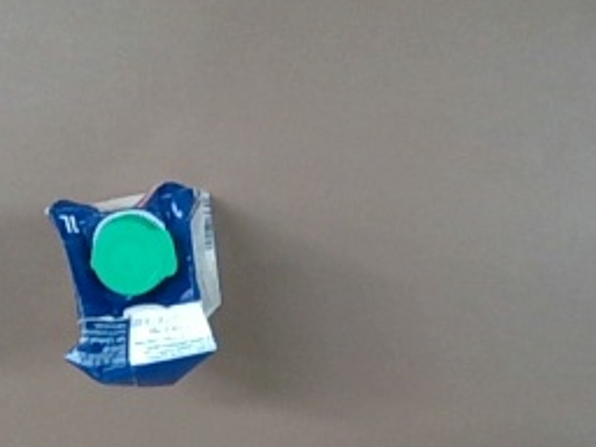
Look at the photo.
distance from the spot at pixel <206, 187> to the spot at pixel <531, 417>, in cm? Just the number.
24.8
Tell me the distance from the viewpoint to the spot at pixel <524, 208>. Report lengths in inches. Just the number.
22.3
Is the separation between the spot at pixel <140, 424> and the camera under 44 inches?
Yes.
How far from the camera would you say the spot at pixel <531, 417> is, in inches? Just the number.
22.4
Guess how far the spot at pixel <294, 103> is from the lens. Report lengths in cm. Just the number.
55.3
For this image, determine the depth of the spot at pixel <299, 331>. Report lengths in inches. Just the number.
21.9
